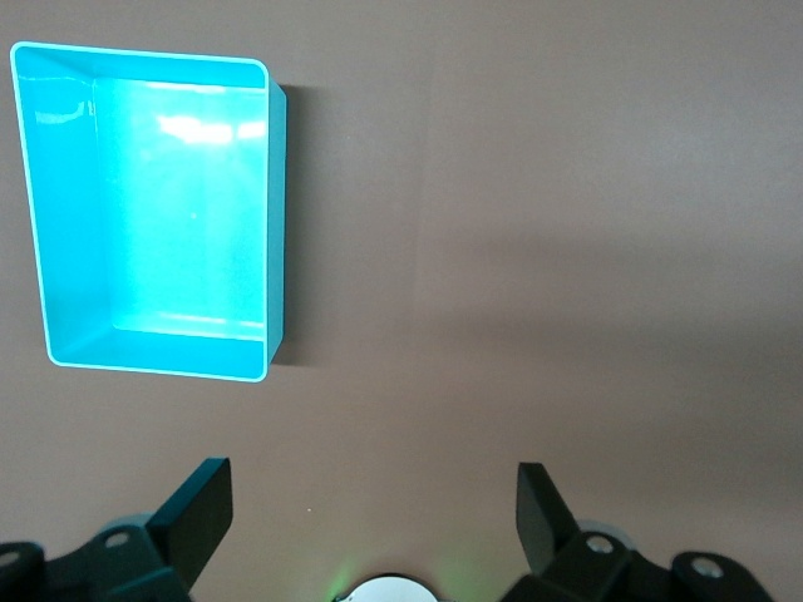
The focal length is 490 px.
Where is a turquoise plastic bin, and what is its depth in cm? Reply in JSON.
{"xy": [154, 149], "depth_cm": 56.1}
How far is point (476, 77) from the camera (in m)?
0.54
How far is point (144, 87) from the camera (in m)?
0.55
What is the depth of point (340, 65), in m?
0.54
